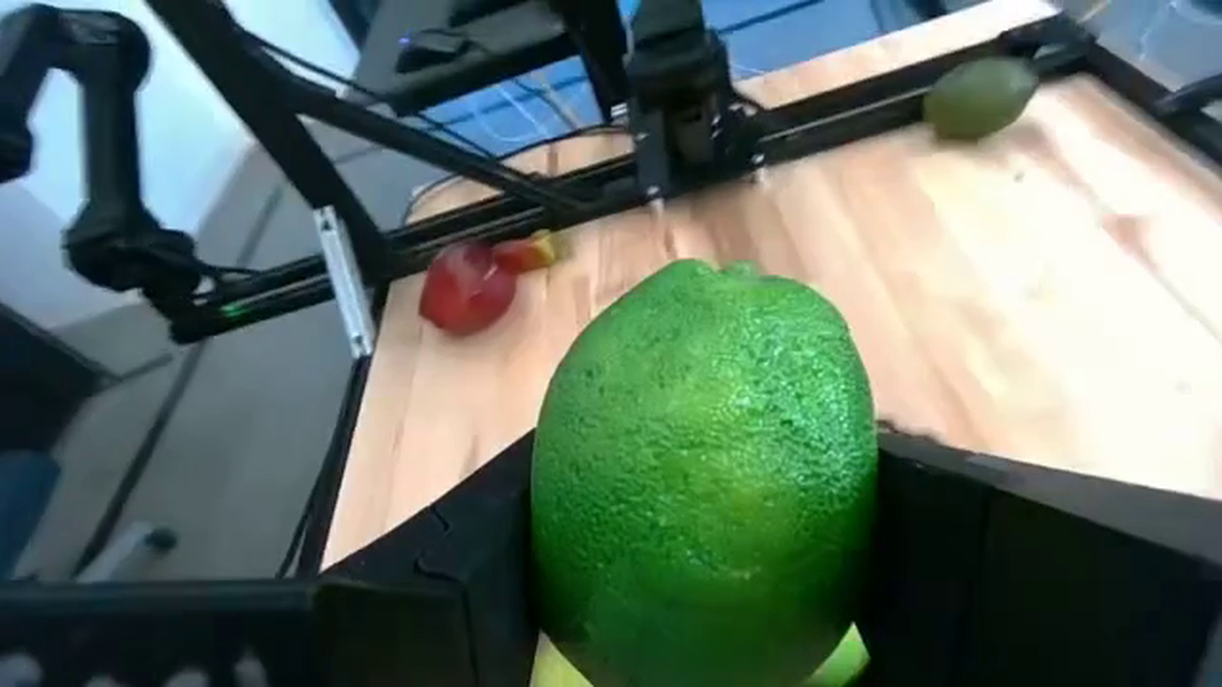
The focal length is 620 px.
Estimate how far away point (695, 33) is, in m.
0.527
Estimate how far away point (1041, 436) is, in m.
0.368
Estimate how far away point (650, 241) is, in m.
0.586
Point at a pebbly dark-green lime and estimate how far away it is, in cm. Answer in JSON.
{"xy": [701, 483], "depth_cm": 7.1}
